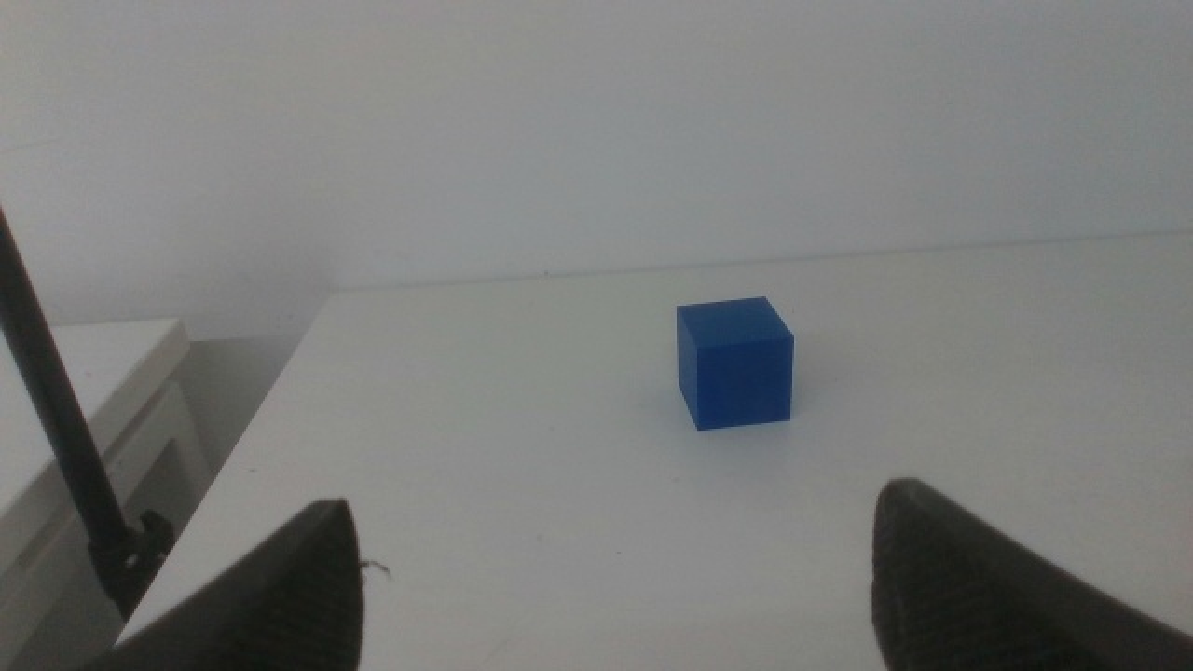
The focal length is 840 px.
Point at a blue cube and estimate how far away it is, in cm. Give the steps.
Location: (735, 364)
Edges: (729, 300), (743, 426)
Size in the image = √((743 − 729)² + (426 − 300)²) = 127 px
True size ≈ 6.8 cm
Distance from the camera = focal length × true size / size in the image = 840 × 6.8 / 127 = 45.0 cm
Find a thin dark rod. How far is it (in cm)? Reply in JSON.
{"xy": [54, 429], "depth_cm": 43.8}
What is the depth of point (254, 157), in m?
0.614
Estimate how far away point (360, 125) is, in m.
0.602
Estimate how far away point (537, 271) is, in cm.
65.6
